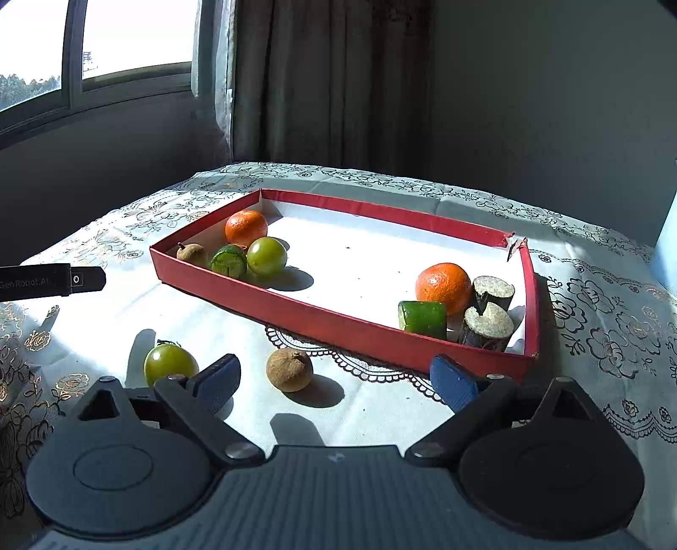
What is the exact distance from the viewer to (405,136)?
1157mm

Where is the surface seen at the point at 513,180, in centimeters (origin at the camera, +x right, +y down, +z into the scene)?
(70.2, -39.9, 106.1)

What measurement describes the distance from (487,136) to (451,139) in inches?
6.16

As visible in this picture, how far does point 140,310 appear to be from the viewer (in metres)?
0.232

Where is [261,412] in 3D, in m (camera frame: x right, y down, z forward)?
(-0.041, 0.073, 0.164)

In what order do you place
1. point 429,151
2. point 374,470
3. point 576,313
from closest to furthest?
point 374,470 < point 576,313 < point 429,151

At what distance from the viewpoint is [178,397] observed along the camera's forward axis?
7.7 cm

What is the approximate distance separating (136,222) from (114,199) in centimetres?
47.3

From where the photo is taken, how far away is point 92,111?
0.559 metres

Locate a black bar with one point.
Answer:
(51, 281)

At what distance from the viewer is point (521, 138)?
976mm

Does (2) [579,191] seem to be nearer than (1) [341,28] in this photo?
No

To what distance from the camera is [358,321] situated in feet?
0.598

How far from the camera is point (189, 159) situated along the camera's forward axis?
781 millimetres

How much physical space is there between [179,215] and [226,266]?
0.695ft

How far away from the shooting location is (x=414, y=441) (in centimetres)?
15.1

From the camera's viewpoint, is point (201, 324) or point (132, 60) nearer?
point (201, 324)

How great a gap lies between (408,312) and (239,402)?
11.7cm
